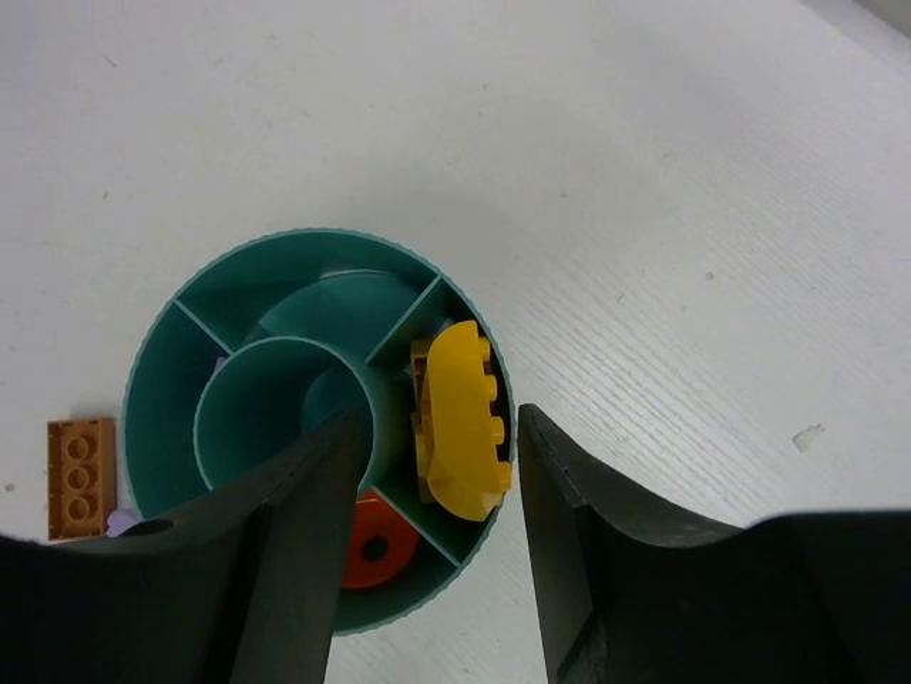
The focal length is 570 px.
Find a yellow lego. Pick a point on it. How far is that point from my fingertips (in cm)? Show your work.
Where the fingertips would meet: at (438, 419), depth ~ 14.9 cm
Yellow lego: at (463, 473), depth ~ 17.6 cm
Ahead = object depth - fingertip depth = 17.6 - 14.9 = 2.7 cm
Right of the fingertips ~ 0.7 cm
Down from the fingertips ~ 2.1 cm
Total distance = sqrt(ahead**2 + right**2 + down**2) = sqrt(2.7**2 + 0.7**2 + 2.1**2) = 3.5 cm
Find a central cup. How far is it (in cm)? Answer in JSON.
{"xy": [274, 391], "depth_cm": 22.8}
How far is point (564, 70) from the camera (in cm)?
30.5
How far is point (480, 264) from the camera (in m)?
0.30
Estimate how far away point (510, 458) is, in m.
0.18
